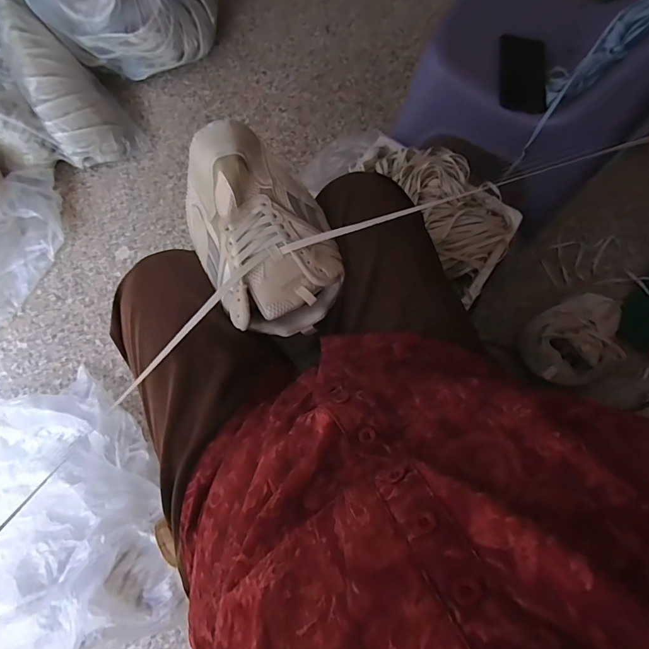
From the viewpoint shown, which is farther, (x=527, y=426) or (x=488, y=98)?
(x=488, y=98)

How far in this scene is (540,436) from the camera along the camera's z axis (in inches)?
9.04

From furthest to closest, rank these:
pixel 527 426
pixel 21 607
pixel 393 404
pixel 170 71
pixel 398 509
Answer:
pixel 170 71, pixel 21 607, pixel 393 404, pixel 527 426, pixel 398 509

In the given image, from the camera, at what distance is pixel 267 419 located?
1.232 ft

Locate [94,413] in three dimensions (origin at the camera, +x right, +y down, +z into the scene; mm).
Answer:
(-421, 163, 740)

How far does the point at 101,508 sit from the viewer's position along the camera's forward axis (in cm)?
63.1

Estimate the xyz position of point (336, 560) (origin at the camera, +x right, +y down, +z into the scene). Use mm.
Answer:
(6, 126, 213)

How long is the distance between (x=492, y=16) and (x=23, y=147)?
38.75 inches

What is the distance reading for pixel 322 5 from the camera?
115.0 cm

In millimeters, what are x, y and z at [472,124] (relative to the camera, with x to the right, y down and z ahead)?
(269, -364, 740)

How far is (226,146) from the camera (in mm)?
379

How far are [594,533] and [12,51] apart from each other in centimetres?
123.1

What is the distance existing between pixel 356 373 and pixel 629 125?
2.054 ft

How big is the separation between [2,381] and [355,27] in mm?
1233

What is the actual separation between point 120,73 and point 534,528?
4.133 ft

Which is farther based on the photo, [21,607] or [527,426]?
[21,607]

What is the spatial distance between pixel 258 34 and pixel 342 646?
131.2cm

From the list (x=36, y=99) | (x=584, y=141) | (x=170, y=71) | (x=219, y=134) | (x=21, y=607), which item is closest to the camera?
(x=219, y=134)

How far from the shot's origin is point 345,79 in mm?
1071

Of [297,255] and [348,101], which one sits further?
[348,101]

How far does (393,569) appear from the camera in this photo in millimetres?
195

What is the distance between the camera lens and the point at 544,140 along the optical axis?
70.8cm

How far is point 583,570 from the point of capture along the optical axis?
5.92 inches
